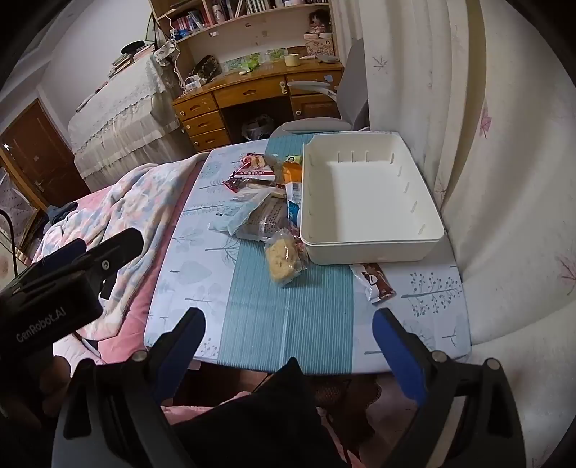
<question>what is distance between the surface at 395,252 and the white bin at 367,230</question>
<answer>~94 mm</answer>
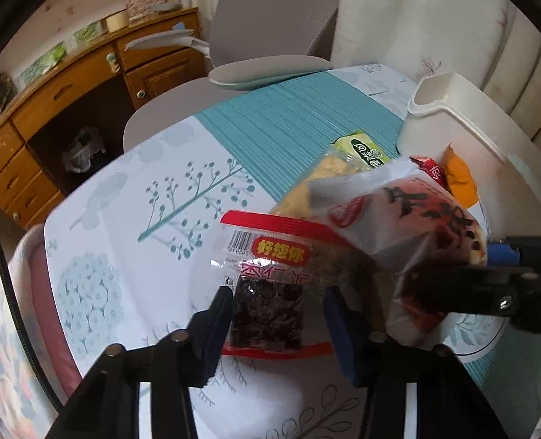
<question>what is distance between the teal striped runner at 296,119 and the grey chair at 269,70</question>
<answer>~103 mm</answer>
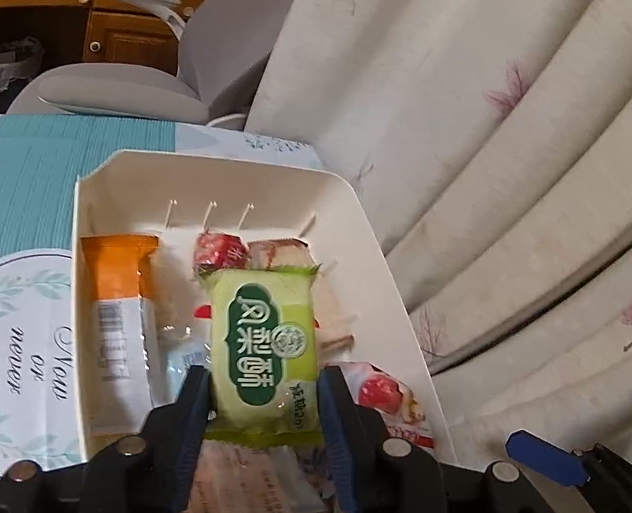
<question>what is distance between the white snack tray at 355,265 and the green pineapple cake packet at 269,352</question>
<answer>~230 mm</answer>
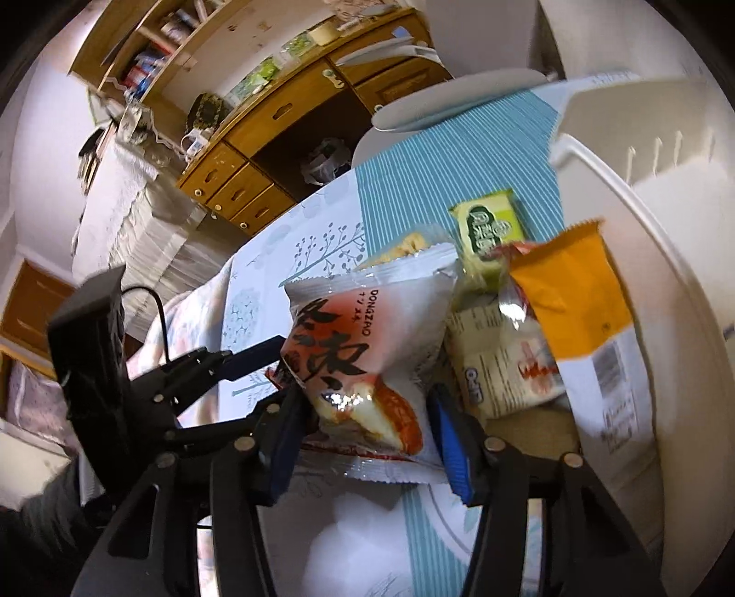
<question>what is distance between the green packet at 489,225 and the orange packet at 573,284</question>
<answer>~87 mm</answer>
